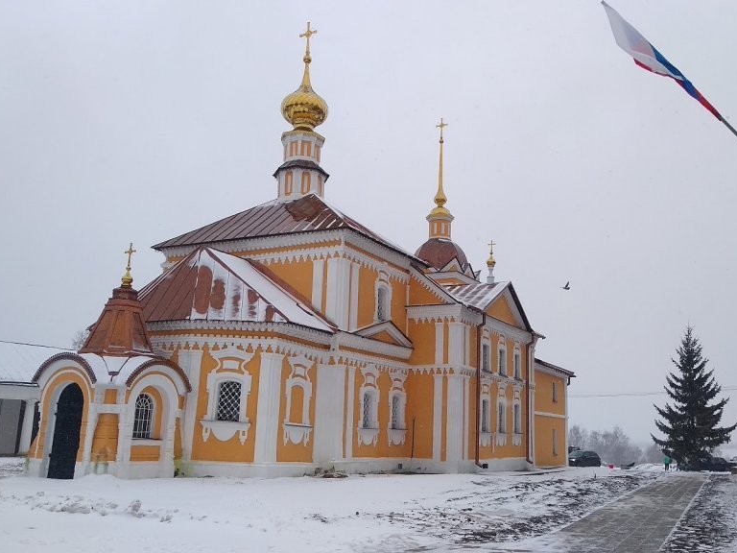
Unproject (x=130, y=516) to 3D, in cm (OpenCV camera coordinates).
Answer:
(-371, 375, 1176)

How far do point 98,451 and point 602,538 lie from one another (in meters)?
12.3

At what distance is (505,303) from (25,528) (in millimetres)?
23619

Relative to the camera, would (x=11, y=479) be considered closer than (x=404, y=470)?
Yes

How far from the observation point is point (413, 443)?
86.8 feet

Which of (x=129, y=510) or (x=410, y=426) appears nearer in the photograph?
(x=129, y=510)

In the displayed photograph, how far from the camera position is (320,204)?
90.9 feet

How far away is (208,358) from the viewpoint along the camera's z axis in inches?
831

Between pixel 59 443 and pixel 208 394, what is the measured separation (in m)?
3.94

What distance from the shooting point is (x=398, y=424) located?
2635 cm

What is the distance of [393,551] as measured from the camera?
9.64 metres

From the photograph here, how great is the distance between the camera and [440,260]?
39.8m

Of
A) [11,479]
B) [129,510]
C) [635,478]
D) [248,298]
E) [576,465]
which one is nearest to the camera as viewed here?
[129,510]

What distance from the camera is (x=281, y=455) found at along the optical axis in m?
21.1

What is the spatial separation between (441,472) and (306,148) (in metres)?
13.7

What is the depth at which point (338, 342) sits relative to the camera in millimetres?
23526

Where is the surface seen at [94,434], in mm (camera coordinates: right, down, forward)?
(-6667, 3847, 18420)

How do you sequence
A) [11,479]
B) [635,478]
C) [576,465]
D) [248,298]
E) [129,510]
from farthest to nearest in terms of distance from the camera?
[576,465] → [635,478] → [248,298] → [11,479] → [129,510]

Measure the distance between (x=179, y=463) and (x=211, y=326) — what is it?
379 cm

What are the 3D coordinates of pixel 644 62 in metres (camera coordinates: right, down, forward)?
(3.63, -2.81, 9.61)

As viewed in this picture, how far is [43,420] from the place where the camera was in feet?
62.3

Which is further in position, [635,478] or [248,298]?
[635,478]

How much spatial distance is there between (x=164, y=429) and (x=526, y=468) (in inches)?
684
